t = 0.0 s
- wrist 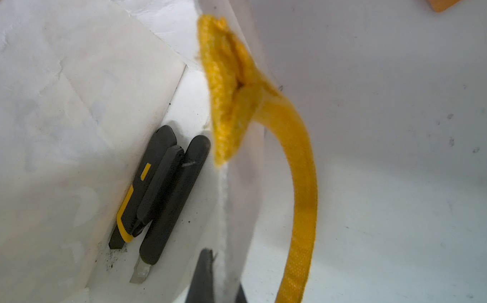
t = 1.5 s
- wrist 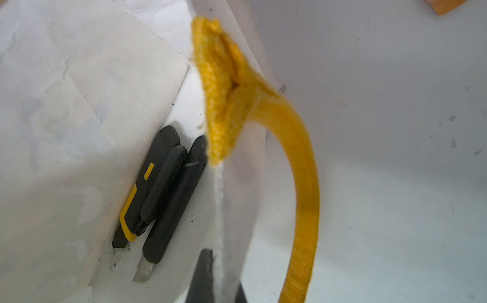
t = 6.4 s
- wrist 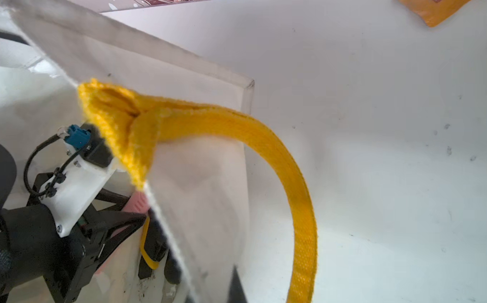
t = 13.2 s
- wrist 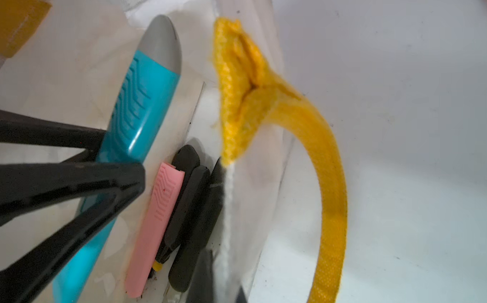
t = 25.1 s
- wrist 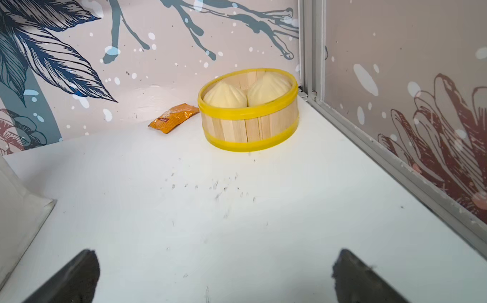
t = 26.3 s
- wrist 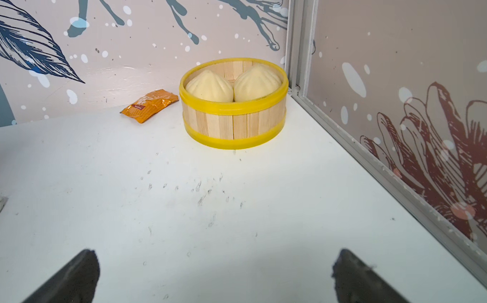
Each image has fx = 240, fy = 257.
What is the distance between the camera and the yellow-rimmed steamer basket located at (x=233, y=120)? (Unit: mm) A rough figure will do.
Approximately 313 mm
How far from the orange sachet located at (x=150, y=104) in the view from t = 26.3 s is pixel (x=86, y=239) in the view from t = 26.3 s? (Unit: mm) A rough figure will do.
Approximately 238 mm
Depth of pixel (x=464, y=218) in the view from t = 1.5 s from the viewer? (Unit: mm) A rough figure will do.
Approximately 247 mm
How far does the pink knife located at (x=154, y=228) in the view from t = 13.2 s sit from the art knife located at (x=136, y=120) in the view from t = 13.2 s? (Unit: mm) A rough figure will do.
Approximately 181 mm
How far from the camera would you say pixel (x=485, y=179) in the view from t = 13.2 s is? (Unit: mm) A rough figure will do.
Approximately 242 mm
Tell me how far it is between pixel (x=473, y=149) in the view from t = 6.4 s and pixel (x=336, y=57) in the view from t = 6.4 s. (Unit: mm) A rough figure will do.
Approximately 163 mm
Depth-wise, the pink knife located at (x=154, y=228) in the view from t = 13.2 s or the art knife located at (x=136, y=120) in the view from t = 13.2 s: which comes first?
The art knife
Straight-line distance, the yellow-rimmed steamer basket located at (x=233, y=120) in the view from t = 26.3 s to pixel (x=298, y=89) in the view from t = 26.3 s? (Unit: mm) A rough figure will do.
Approximately 284 mm
